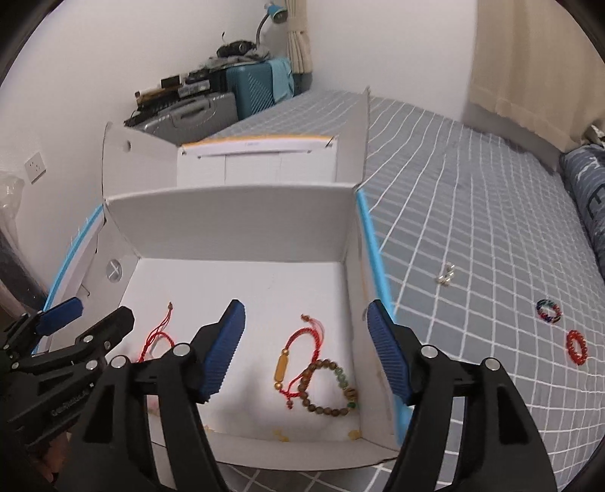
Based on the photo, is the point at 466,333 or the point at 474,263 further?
the point at 474,263

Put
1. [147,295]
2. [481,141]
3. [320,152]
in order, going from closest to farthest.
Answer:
1. [147,295]
2. [320,152]
3. [481,141]

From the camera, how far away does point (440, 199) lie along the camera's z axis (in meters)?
0.46

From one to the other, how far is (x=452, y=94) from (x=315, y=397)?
122.3 cm

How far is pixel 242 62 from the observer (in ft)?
2.60

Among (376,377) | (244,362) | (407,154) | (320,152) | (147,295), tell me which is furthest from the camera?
(407,154)

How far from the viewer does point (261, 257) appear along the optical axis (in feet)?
1.00

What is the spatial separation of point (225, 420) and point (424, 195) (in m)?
0.53

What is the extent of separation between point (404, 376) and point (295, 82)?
137.0cm

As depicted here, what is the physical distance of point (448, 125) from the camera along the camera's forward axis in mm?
792

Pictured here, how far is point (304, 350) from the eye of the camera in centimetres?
23.1

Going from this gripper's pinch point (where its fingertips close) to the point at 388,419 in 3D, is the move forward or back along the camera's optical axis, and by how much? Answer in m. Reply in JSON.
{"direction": "back", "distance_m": 0.019}

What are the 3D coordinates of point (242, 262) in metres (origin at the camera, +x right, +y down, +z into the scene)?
(-0.091, 0.022, 0.310)

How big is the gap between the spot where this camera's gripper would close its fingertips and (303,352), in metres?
0.13

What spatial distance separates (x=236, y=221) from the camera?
0.850 ft

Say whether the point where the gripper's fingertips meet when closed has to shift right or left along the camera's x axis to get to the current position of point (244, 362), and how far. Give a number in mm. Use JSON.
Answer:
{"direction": "left", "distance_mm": 69}

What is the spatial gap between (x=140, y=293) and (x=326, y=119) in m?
0.85

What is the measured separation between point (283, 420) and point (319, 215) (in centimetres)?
21.9

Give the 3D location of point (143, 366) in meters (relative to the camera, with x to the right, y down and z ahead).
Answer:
(-0.063, 0.045, 0.063)

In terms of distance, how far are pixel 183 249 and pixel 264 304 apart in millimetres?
141

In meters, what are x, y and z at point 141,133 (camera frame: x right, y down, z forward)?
(-0.289, -0.194, 0.289)

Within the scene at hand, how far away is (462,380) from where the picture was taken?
0.197ft

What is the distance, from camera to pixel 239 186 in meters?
0.23

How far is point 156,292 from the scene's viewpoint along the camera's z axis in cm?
27.0

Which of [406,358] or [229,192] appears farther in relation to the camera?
[229,192]

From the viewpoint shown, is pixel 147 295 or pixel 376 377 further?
pixel 147 295

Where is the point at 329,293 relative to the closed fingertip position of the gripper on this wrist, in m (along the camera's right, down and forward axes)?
(0.024, 0.020, 0.151)
